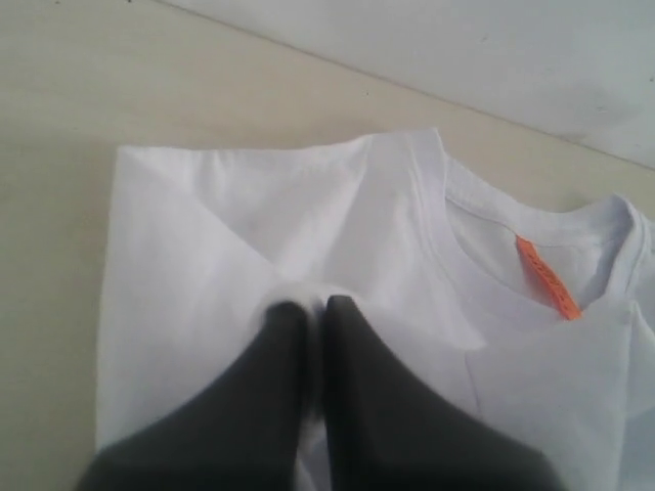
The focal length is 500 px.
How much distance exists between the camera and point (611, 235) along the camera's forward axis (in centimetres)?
31.3

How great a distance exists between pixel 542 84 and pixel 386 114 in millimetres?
96

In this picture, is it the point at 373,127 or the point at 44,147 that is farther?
the point at 373,127

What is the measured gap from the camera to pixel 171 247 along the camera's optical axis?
16.4 centimetres

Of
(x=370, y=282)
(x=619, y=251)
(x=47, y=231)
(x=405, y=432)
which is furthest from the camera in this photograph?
(x=619, y=251)

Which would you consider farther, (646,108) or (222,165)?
(646,108)

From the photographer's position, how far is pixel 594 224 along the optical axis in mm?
311

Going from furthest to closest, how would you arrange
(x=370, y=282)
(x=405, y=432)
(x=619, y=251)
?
(x=619, y=251), (x=370, y=282), (x=405, y=432)

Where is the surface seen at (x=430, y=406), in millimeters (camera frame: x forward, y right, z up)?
(68, 14, -25)

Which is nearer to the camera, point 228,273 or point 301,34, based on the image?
point 228,273

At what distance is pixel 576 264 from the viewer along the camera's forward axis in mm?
287

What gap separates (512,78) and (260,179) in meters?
0.161

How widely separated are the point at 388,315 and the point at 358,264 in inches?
0.94

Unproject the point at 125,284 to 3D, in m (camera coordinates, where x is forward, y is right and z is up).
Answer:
(0.157, -0.062, -0.019)

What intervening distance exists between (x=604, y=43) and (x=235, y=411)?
10.65 inches

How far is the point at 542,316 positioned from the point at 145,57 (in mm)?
213

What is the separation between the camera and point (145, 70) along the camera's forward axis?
0.646ft

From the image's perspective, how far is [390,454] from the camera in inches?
2.11

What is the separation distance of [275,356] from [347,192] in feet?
0.461

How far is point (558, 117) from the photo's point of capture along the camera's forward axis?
31.5cm

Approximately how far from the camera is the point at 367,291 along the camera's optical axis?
204mm

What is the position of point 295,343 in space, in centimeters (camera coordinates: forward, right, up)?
(8.9, -0.5, -2.1)

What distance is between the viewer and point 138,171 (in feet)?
0.569
